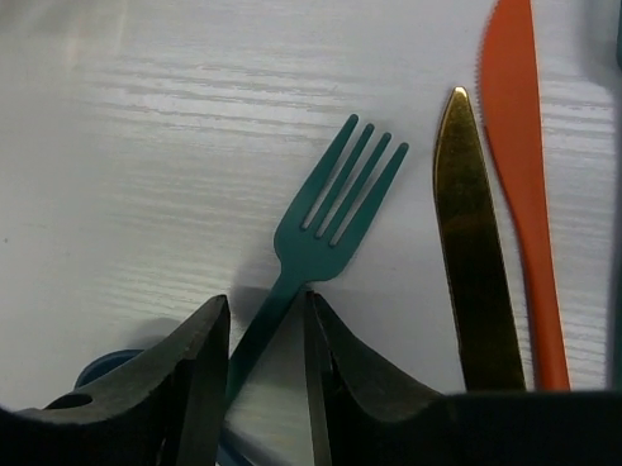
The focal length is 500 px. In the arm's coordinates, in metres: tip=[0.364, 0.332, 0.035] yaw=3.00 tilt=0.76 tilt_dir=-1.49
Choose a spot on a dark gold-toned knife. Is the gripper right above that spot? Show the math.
Dark gold-toned knife: at (471, 250)
Spot straight below the gripper: (269, 303)
Offset right in the image ≈ 0.058 m
Offset up in the image ≈ 0.017 m
Image right, in the arm's axes = (cos(yaw), sin(yaw)) = (cos(3.00), sin(3.00)) = (-0.990, 0.141)
Image up, in the arm's axes = (-sin(yaw), cos(yaw)) = (-0.141, -0.990)
Move = offset right * image right + offset up * image up = 0.058 * (-0.990, 0.141) + 0.017 * (-0.141, -0.990) = (-0.060, -0.009) m
New position = tip + move = (0.364, 0.332) + (-0.060, -0.009) = (0.304, 0.323) m
Distance to move = sqrt((-0.060)^2 + (-0.009)^2) = 0.061 m
Lined up (within 0.02 m)? 0.061 >= 0.02, so no
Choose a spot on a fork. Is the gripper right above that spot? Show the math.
Fork: at (326, 208)
Spot straight below the gripper: (269, 303)
Offset right in the image ≈ 0.018 m
Offset up in the image ≈ 0.029 m
Image right, in the arm's axes = (cos(yaw), sin(yaw)) = (cos(3.00), sin(3.00)) = (-0.990, 0.141)
Image up, in the arm's axes = (-sin(yaw), cos(yaw)) = (-0.141, -0.990)
Move = offset right * image right + offset up * image up = 0.018 * (-0.990, 0.141) + 0.029 * (-0.141, -0.990) = (-0.022, -0.026) m
New position = tip + move = (0.364, 0.332) + (-0.022, -0.026) = (0.342, 0.306) m
Distance to move = sqrt((-0.022)^2 + (-0.026)^2) = 0.034 m
Lined up (within 0.02 m)? 0.034 >= 0.02, so no
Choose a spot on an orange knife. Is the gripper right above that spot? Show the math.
Orange knife: at (521, 162)
Spot straight below the gripper: (269, 303)
Offset right in the image ≈ 0.069 m
Offset up in the image ≈ 0.041 m
Image right, in the arm's axes = (cos(yaw), sin(yaw)) = (cos(3.00), sin(3.00)) = (-0.990, 0.141)
Image up, in the arm's axes = (-sin(yaw), cos(yaw)) = (-0.141, -0.990)
Move = offset right * image right + offset up * image up = 0.069 * (-0.990, 0.141) + 0.041 * (-0.141, -0.990) = (-0.074, -0.031) m
New position = tip + move = (0.364, 0.332) + (-0.074, -0.031) = (0.290, 0.301) m
Distance to move = sqrt((-0.074)^2 + (-0.031)^2) = 0.080 m
Lined up (within 0.02 m)? 0.080 >= 0.02, so no
